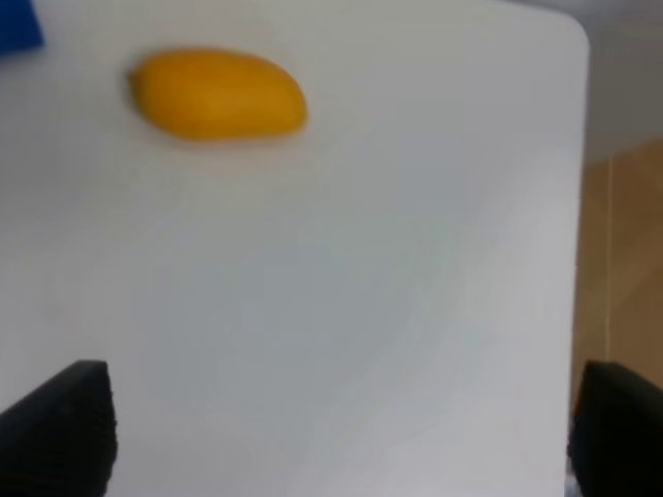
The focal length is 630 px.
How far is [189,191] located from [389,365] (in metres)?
0.193

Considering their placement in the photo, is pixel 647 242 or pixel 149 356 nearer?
pixel 149 356

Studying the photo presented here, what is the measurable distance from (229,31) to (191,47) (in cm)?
3.2

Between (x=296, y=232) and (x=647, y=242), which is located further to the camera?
(x=647, y=242)

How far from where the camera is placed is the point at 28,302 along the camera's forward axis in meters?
0.422

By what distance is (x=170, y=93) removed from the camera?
40.6 cm

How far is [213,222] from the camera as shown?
45.4 cm

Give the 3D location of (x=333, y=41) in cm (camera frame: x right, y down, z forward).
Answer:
(0.1, -16.2, 49.4)

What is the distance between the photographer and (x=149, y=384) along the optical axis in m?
0.428

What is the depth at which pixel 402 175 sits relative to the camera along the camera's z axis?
488 millimetres

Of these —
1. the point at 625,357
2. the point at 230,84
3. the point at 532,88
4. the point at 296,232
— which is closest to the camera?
the point at 230,84

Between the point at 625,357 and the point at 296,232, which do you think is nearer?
the point at 296,232

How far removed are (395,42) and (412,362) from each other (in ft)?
0.826

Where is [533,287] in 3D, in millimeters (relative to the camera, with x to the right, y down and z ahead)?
(158, 30, 495)

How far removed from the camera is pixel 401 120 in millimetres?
495

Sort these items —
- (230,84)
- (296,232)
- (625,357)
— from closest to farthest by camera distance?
(230,84), (296,232), (625,357)

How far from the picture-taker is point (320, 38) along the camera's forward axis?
0.493m

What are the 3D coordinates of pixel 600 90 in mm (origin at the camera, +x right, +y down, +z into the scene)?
(315, -185, 745)

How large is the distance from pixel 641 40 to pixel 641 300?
36.68 inches

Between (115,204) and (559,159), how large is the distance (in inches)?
13.69

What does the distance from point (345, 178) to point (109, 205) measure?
171mm

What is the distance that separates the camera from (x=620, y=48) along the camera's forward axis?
623 millimetres

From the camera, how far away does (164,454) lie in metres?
0.423
